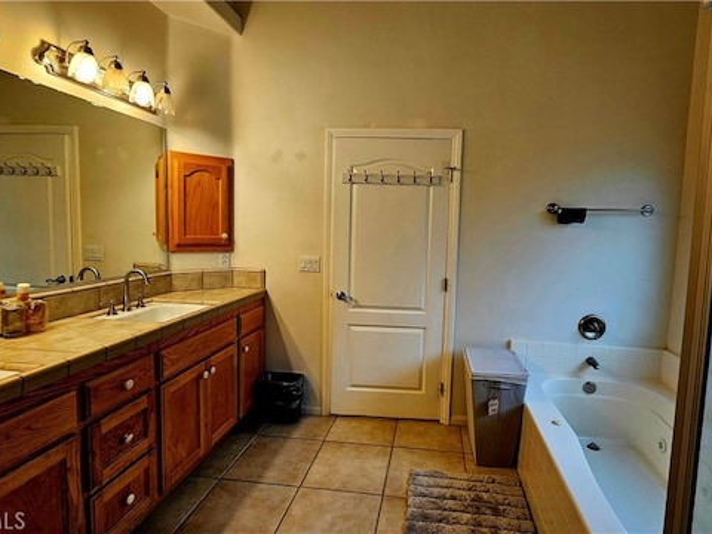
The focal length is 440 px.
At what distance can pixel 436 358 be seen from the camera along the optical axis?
301cm

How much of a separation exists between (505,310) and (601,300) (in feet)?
2.10

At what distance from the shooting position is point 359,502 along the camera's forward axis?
7.21 ft

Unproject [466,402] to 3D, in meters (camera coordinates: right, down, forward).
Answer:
(0.76, 0.93, 2.94)

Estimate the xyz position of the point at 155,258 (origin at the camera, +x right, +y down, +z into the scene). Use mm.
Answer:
(-1279, -52, 2934)

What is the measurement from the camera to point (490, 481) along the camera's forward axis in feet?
7.63

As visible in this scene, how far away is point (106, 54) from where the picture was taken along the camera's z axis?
99.5 inches

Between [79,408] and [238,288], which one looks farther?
[238,288]

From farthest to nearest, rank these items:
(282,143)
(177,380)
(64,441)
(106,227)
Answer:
(282,143)
(106,227)
(177,380)
(64,441)

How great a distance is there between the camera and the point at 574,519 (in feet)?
4.87

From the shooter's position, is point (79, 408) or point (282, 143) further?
point (282, 143)

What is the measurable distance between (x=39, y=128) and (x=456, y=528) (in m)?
2.65

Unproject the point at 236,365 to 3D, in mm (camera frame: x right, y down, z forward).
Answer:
(-724, 609, 2771)

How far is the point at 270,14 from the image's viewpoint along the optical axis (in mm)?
2985

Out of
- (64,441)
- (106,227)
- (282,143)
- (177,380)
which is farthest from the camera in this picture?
(282,143)

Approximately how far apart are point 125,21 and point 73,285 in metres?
1.55

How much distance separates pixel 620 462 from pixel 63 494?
8.71ft

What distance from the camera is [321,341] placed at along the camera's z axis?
3163 mm

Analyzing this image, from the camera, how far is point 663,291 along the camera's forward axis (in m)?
2.74

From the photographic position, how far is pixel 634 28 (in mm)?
2622

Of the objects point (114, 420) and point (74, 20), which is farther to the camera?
point (74, 20)

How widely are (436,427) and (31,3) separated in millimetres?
3166

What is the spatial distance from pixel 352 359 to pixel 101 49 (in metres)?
2.36
